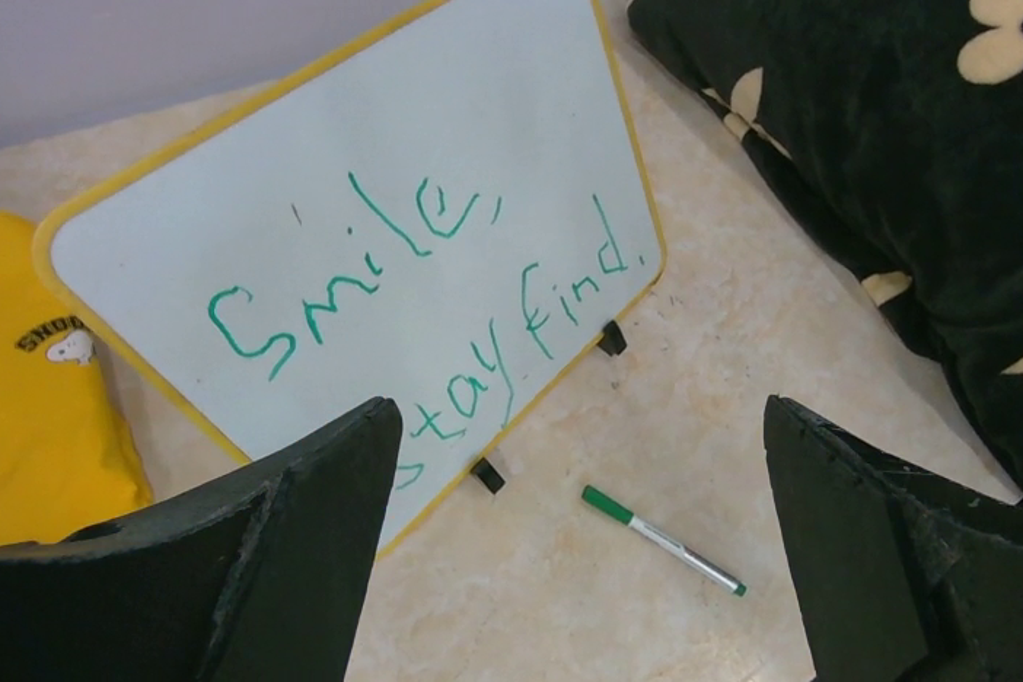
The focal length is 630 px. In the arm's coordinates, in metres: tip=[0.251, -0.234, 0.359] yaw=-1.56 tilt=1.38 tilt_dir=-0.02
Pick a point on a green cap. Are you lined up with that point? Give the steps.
Green cap: pixel (593, 496)
Spot straight below the gripper: (507, 594)
Offset right in the image ~ 0.062 m
Offset up in the image ~ 0.070 m
Image right, in the arm's axes = (cos(yaw), sin(yaw)) = (cos(-1.56), sin(-1.56)) = (0.011, -1.000)
Image up, in the arm's axes = (-sin(yaw), cos(yaw)) = (1.000, 0.011)
Move = offset right * image right + offset up * image up = 0.062 * (0.011, -1.000) + 0.070 * (1.000, 0.011) = (0.071, -0.061) m
Goal = tip + move = (0.251, -0.234) + (0.071, -0.061) = (0.322, -0.295) m
Distance to move = sqrt(0.071**2 + (-0.061)**2) = 0.094 m
Lined up (within 0.02 m)? 0.094 >= 0.02, so no
